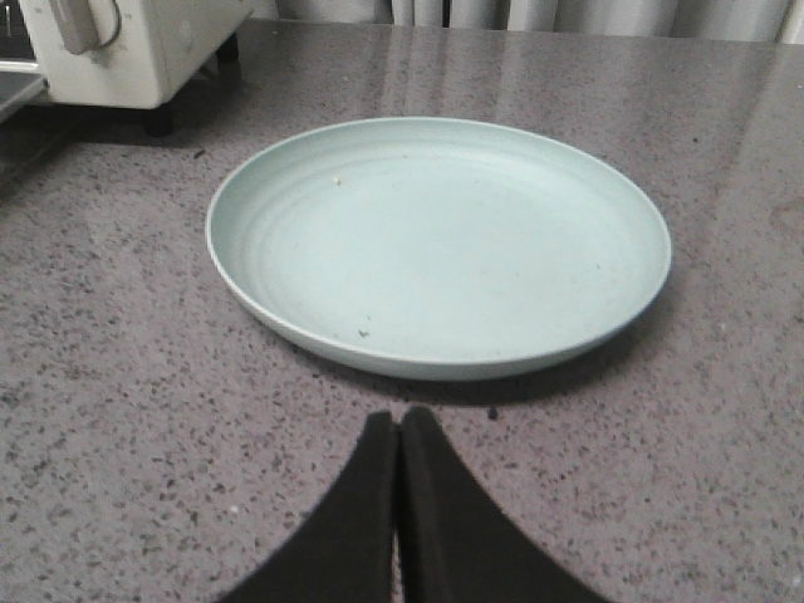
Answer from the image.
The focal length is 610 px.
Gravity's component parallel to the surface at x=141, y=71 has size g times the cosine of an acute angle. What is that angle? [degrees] About 4°.
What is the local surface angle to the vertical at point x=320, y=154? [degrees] About 30°.
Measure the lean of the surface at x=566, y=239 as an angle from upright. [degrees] About 87°.
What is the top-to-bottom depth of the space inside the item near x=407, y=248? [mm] About 24 mm.
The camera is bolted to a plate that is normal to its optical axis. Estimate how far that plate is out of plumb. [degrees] About 39°.
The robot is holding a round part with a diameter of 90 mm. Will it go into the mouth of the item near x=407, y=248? Yes.
